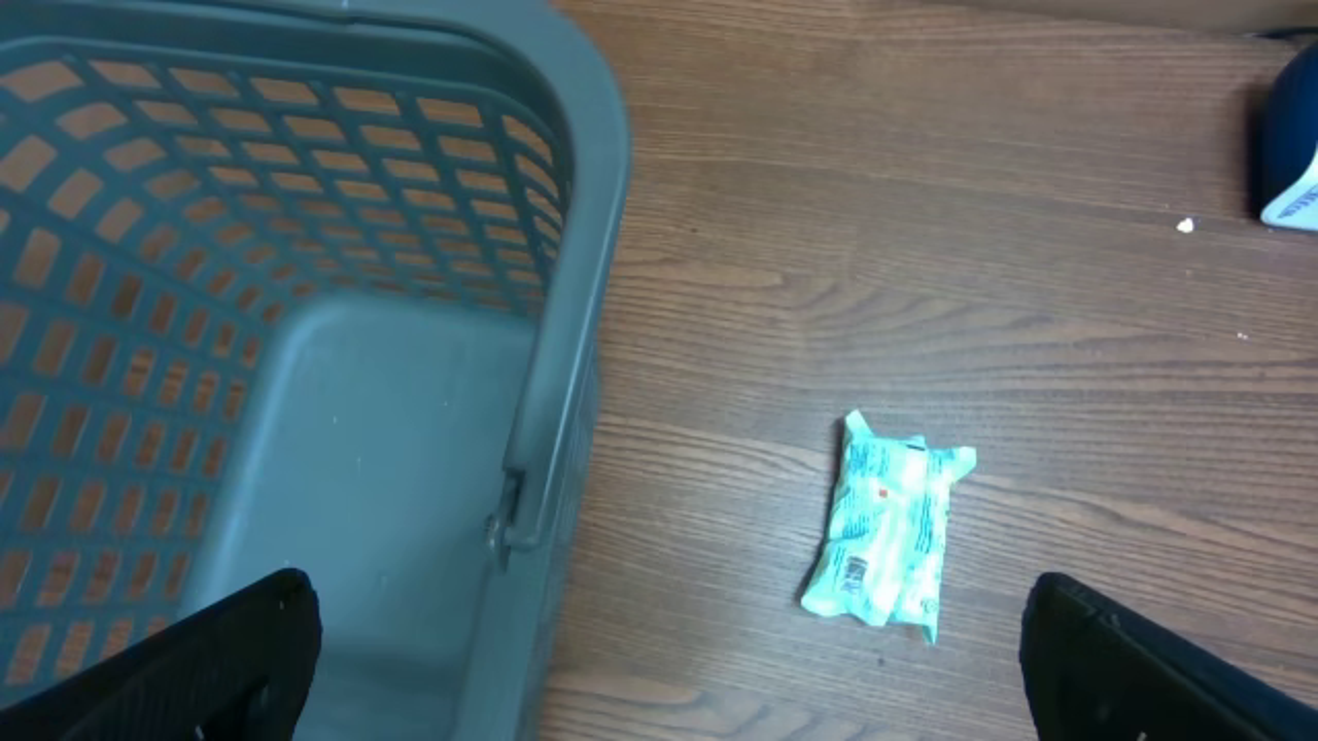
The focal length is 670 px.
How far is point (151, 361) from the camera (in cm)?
37.3
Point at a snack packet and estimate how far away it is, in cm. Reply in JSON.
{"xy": [876, 579], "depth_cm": 40.1}
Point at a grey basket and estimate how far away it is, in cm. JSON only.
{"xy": [314, 178], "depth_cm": 31.8}
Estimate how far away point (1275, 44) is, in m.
0.505
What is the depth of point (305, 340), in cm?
47.2
